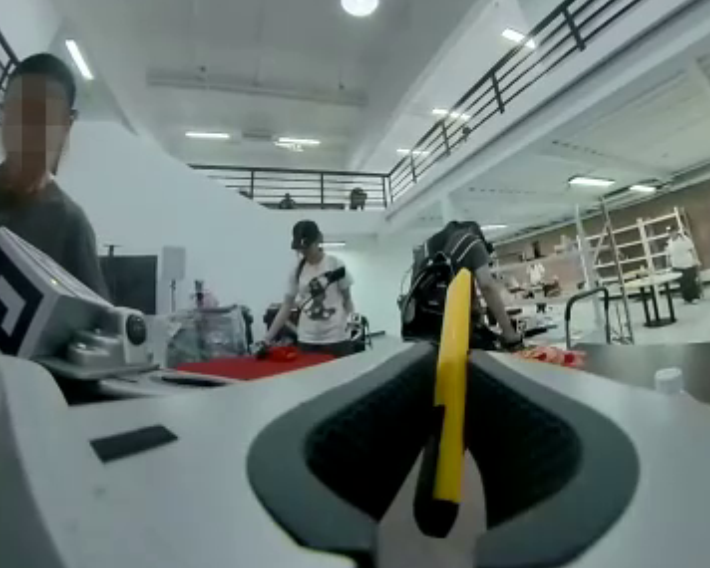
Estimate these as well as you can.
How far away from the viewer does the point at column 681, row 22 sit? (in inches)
Approximately 27 in
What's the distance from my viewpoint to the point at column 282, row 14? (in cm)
Approximately 384 cm
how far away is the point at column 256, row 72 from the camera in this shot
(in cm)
Approximately 515 cm
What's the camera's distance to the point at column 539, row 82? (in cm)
Approximately 205 cm
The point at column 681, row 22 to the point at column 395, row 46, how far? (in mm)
Approximately 4770 mm
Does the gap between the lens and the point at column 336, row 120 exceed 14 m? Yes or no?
No
